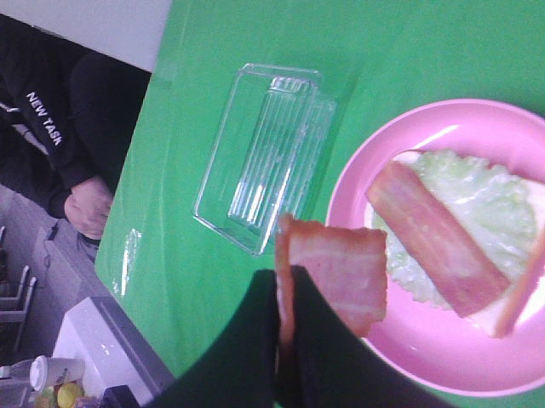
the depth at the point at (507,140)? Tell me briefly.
The point at (507,140) is at a depth of 30.9 centimeters.
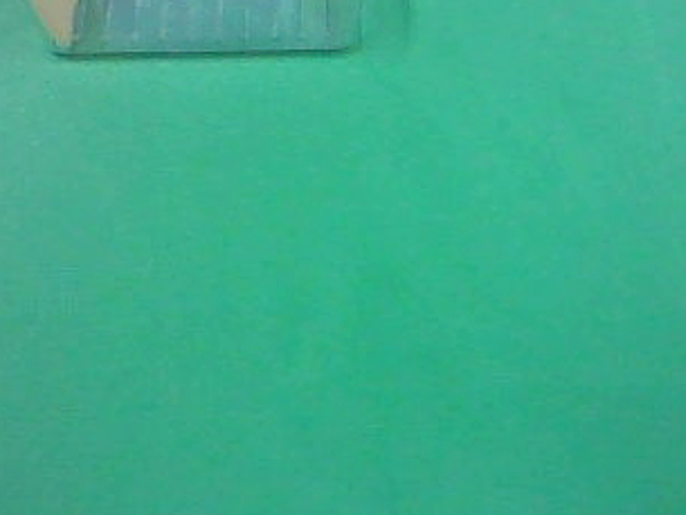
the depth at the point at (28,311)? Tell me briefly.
The point at (28,311) is at a depth of 37.3 centimeters.
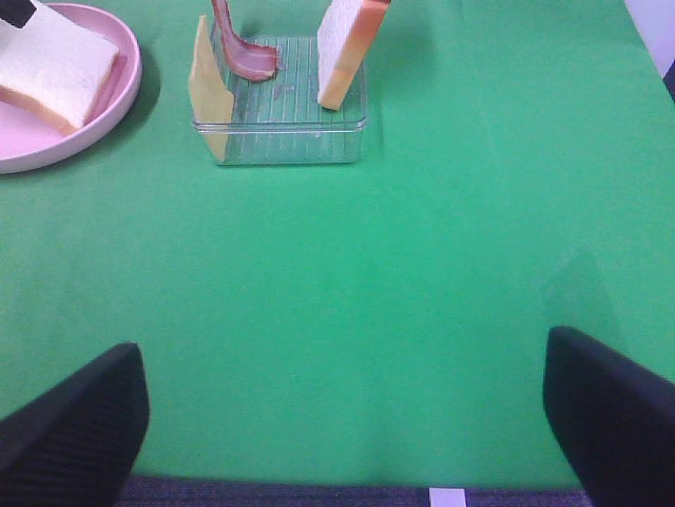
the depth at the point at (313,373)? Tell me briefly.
The point at (313,373) is at a depth of 33.8 centimeters.
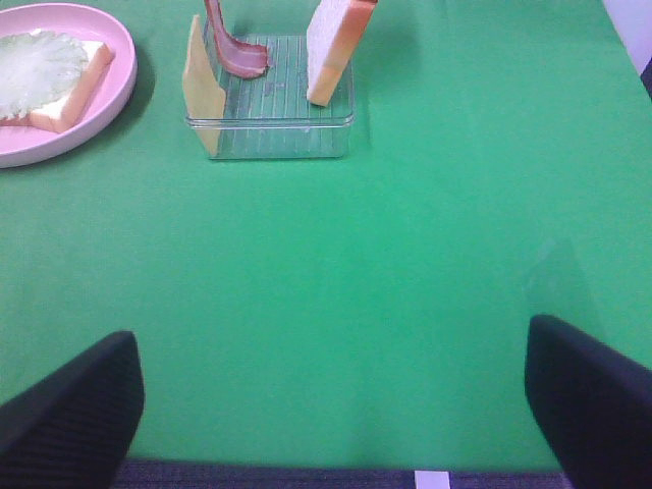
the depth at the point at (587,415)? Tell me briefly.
The point at (587,415) is at a depth of 9.7 centimeters.
